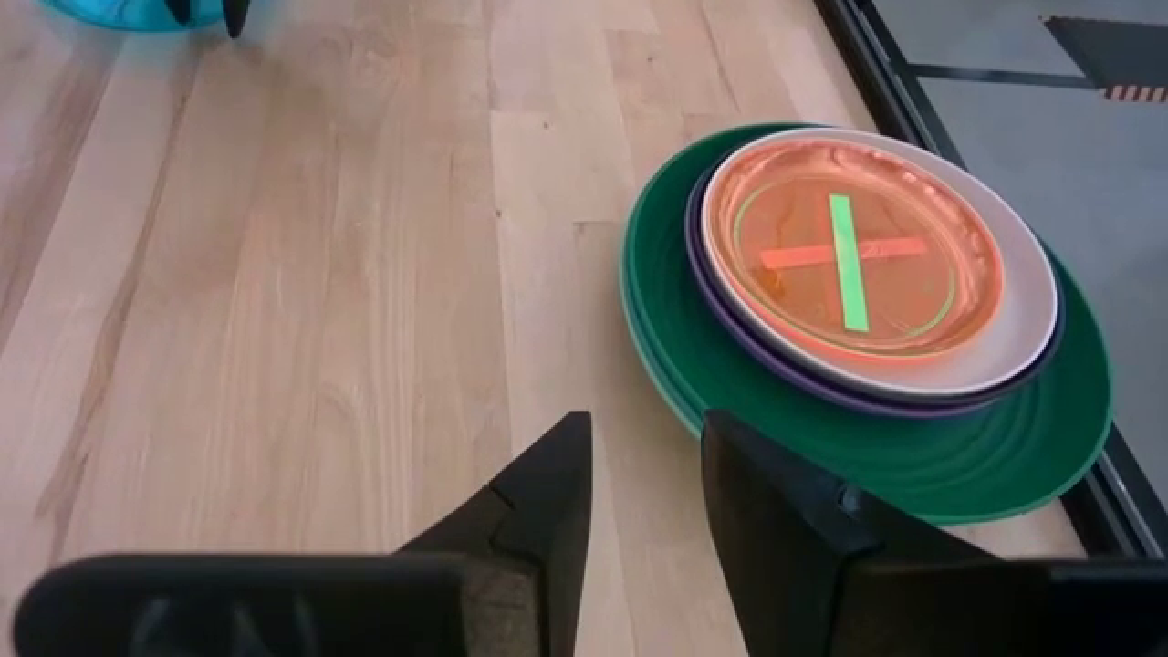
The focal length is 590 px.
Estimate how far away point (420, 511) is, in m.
0.273
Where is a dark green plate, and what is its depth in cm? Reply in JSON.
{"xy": [971, 468], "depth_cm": 26.9}
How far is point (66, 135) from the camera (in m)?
0.349
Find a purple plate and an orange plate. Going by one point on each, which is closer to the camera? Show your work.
Purple plate: pixel (935, 407), depth ≈ 26.5 cm
Orange plate: pixel (926, 256), depth ≈ 32.6 cm
Compare the depths: 26.5 < 32.6
Closer: purple plate
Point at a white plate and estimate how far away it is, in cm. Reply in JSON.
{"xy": [1008, 345], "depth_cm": 28.2}
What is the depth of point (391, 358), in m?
0.309
